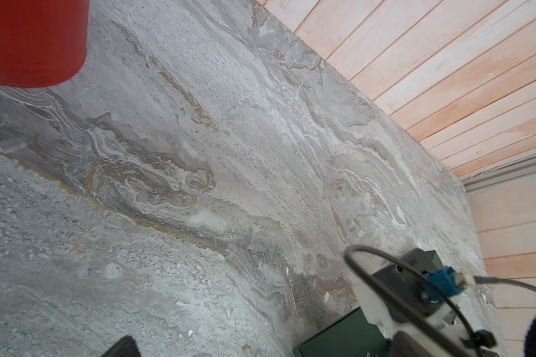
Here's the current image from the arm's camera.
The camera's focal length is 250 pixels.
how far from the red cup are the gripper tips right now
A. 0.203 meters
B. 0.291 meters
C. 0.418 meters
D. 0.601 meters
A
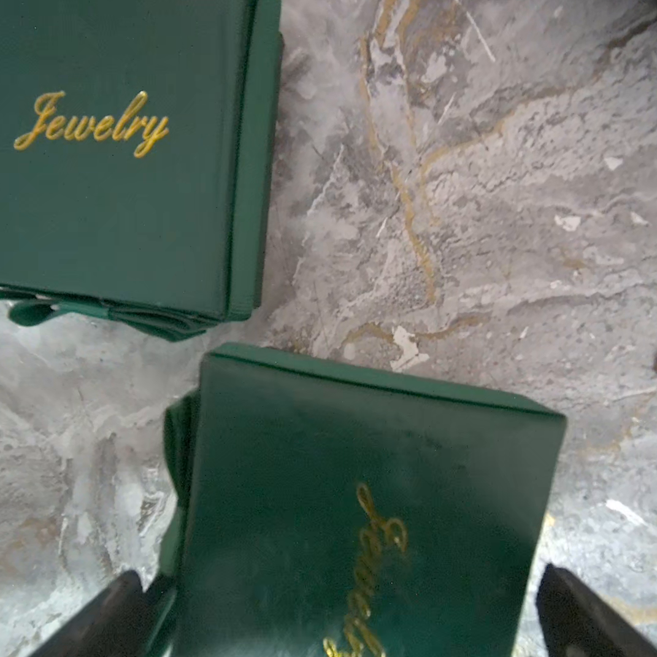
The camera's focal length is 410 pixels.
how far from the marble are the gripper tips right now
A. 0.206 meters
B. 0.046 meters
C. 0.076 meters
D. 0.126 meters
D
